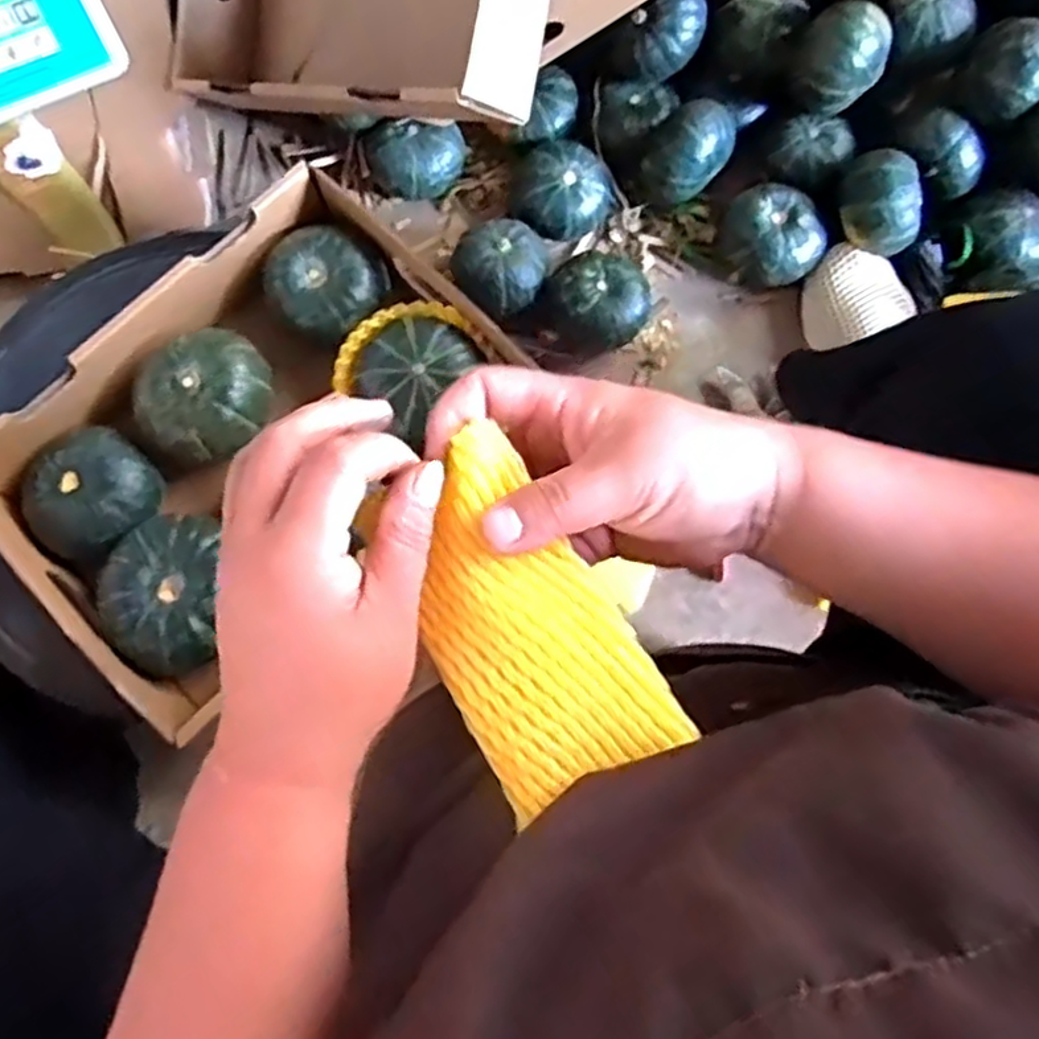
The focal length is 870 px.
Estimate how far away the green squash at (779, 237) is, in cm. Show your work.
Opposite edges: (716, 237), (828, 237)
Actual size ≈ 10.6 cm
Apparent size = 828 - 716 = 112 px
Distance from the camera = focal length × actual size / apparent size = 870 × 10.6 / 112 = 82.3 cm
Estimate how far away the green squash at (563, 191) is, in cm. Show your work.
Opposite edges: (508, 192), (616, 192)
Actual size ≈ 10.4 cm
Apparent size = 616 - 508 = 108 px
Distance from the camera = focal length × actual size / apparent size = 870 × 10.4 / 108 = 83.8 cm
